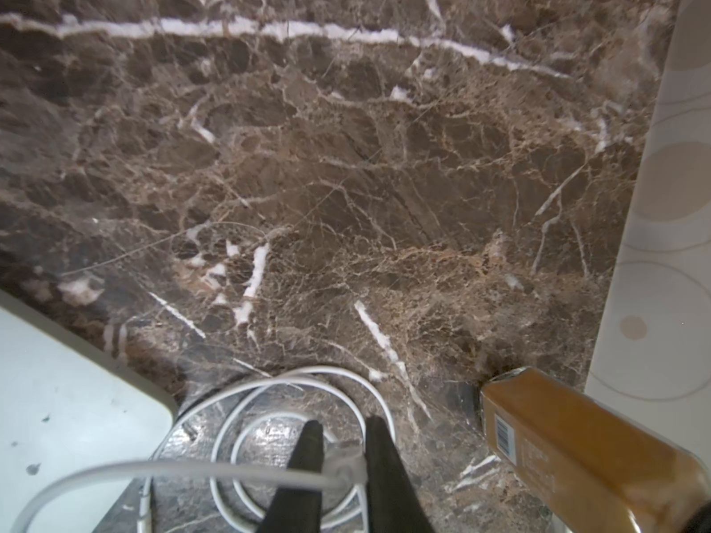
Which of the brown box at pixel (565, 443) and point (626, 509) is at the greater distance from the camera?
The brown box at pixel (565, 443).

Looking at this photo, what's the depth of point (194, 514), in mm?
150 mm.

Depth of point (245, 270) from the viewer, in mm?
141 mm.

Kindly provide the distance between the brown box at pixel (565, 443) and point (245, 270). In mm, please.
166 mm.

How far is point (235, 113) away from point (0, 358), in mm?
127 mm.

